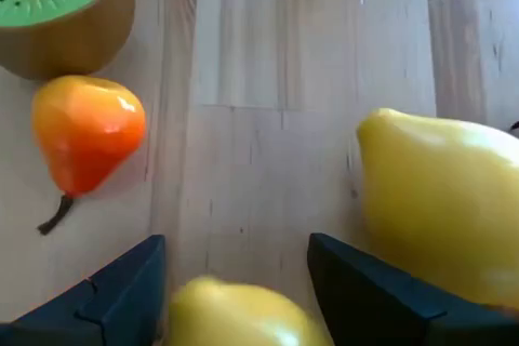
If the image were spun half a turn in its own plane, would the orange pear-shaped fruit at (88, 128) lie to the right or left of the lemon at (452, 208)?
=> Right
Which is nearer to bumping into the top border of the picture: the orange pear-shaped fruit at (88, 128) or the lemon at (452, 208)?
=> The orange pear-shaped fruit
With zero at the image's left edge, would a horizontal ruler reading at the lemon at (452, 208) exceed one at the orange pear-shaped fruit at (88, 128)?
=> Yes
